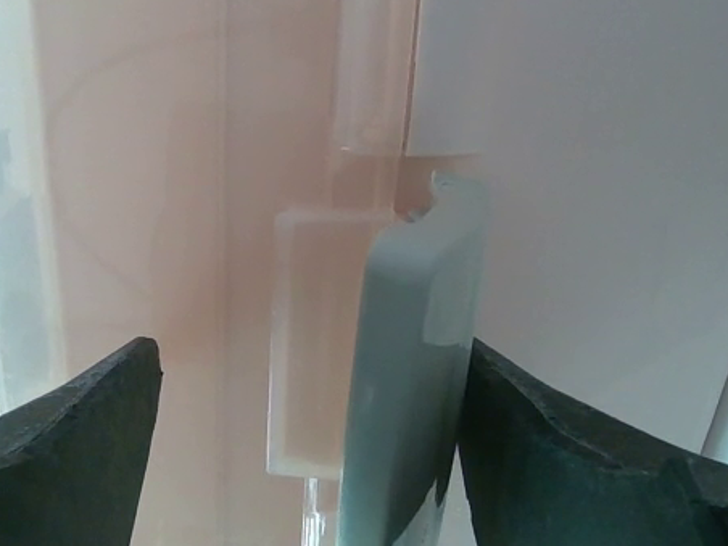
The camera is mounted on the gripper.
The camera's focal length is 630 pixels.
Input: Need depth of the point at (659, 200) from the camera. I need it in millimeters. A rough figure will do.
Output: 157 mm
Input: Depth estimate for the point at (372, 443), please. I need it in millimeters. A rough figure will do.
Output: 88 mm
Input: Guess how far the point at (627, 189) is from the lens. I need it in millimeters. A rough figure will do.
Output: 156 mm
Input: How far does the point at (714, 516) lie from the point of view of this shot? I need it in millimeters. A rough figure will do.
Output: 55 mm
